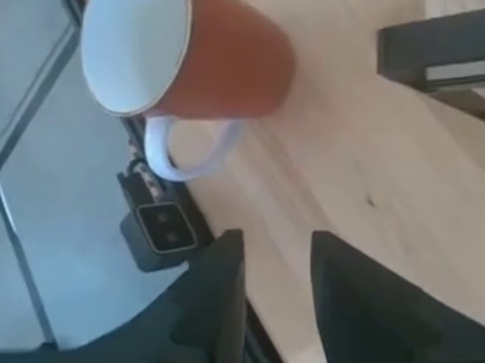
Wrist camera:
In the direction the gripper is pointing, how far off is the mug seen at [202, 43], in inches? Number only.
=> 6.1
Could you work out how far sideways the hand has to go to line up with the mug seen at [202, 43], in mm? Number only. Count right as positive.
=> -33
